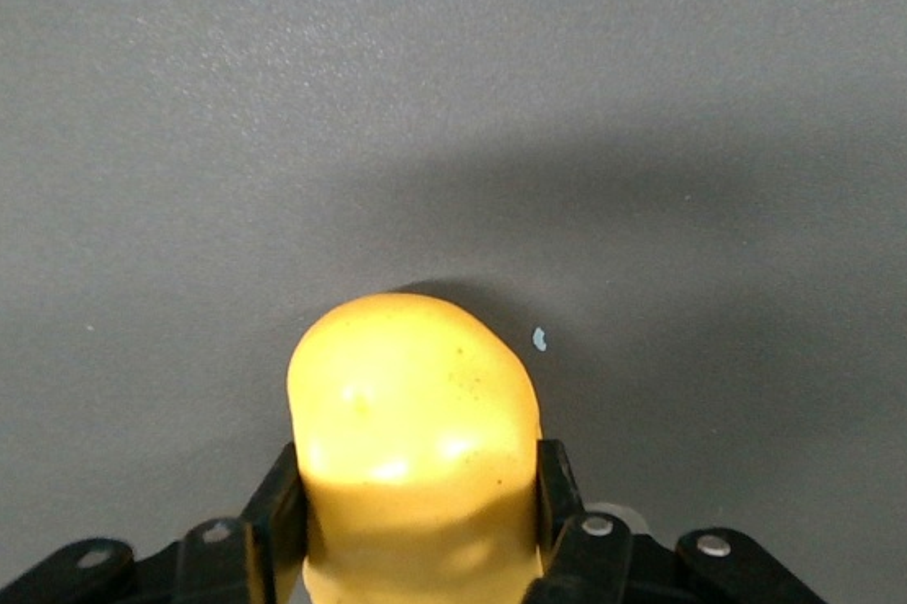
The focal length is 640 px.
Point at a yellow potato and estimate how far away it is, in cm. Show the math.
Pixel: (415, 417)
Opposite edges: (301, 470), (535, 470)
Size in the image = 535 - 301 = 234 px
Actual size ~ 5.1 cm
Depth = focal length * actual size / size in the image = 640 * 5.1 / 234 = 13.9 cm
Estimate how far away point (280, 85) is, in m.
0.161
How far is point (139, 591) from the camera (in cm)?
10.7
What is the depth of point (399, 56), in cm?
15.9
